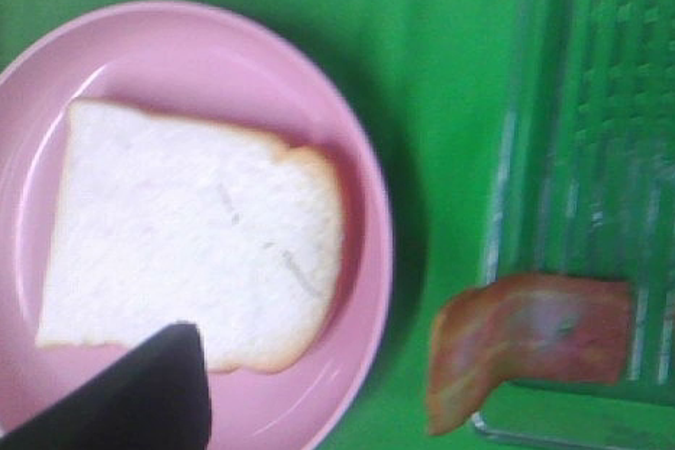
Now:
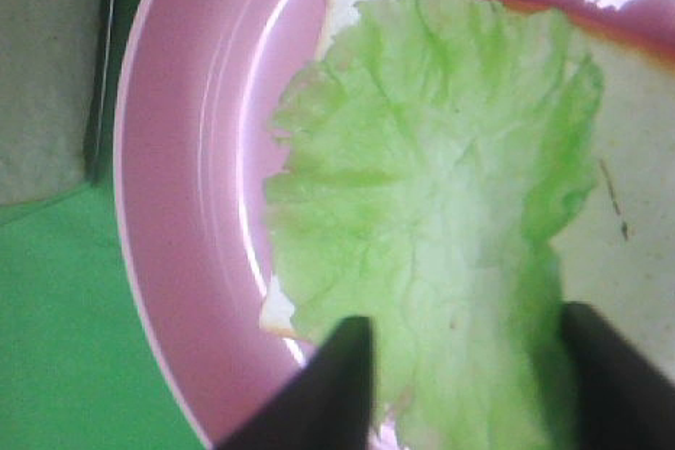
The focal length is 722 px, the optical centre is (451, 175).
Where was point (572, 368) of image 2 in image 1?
on the gripper
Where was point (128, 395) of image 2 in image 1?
out of view
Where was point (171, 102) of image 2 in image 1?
out of view
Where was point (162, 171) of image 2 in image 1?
out of view
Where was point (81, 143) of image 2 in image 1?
out of view
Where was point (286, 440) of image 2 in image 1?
on the gripper
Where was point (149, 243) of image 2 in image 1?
out of view
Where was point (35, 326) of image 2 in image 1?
out of view
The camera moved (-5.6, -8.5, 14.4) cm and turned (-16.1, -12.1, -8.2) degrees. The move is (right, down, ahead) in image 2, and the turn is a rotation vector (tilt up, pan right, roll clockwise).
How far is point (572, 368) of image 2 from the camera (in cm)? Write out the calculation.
Same point in image 1: it moves with the camera, so can't triangulate
Estimated depth ~ 10.8 cm
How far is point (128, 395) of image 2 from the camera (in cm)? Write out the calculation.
Same point in image 1: out of view, so can't triangulate
Estimated depth ~ 26.3 cm
